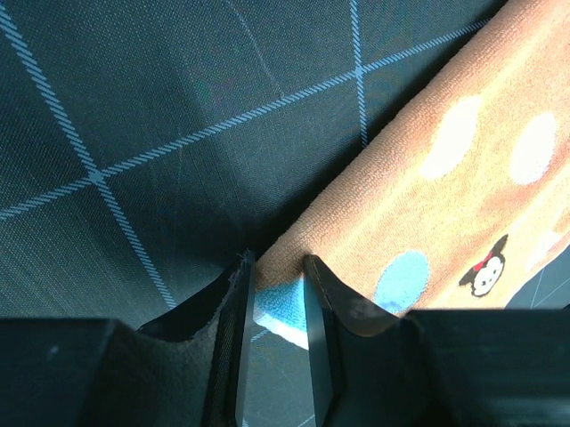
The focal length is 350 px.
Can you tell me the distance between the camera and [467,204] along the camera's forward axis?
0.679 feet

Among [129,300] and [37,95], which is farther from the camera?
[129,300]

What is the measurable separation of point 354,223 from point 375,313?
7.9cm

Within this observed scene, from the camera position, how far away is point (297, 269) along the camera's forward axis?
0.149m

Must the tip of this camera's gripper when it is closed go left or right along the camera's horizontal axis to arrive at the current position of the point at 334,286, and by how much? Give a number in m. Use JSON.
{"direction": "right", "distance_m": 0.017}

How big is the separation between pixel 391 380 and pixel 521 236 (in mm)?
277

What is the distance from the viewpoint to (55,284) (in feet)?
0.381

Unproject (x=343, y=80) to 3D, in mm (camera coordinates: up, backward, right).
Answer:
(53, -137, 23)

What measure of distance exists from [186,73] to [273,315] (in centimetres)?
10.1

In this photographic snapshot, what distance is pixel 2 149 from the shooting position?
0.093m

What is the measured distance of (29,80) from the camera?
3.54 inches

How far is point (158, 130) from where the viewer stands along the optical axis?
111 millimetres

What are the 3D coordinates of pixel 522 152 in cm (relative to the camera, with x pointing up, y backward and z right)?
(3.9, -21.3, 14.6)

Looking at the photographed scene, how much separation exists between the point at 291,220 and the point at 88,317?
88mm

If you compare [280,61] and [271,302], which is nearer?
[280,61]

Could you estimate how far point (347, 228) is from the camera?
156 mm

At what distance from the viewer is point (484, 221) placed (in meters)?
0.224

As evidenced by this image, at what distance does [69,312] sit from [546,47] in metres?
0.249

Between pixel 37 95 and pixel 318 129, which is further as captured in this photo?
pixel 318 129

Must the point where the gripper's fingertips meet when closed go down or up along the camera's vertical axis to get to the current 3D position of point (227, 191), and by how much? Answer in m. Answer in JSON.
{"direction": "up", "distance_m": 0.027}

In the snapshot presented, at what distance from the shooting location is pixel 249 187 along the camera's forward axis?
0.138 m

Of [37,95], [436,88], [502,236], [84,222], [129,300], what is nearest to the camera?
[37,95]

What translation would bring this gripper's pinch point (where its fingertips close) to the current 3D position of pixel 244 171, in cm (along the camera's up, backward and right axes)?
(3.5, 1.6, -1.2)

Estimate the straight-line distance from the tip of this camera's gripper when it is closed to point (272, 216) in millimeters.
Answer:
18

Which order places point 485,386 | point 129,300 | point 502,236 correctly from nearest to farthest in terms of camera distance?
point 485,386, point 129,300, point 502,236

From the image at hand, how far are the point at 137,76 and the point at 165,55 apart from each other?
0.010 m

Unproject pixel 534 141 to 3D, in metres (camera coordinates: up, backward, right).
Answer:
(0.046, -0.214, 0.154)
